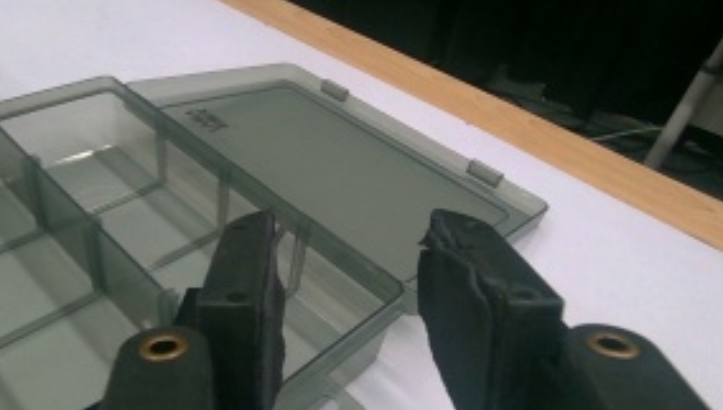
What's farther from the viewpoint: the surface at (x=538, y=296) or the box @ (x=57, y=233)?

the box @ (x=57, y=233)

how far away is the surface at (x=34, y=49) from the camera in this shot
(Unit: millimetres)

368 mm

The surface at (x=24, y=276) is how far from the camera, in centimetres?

21.3 cm

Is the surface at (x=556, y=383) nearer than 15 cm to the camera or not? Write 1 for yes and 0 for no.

1

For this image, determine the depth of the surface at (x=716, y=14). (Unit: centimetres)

172.0 cm

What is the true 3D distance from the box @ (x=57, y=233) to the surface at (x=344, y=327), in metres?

0.129 m

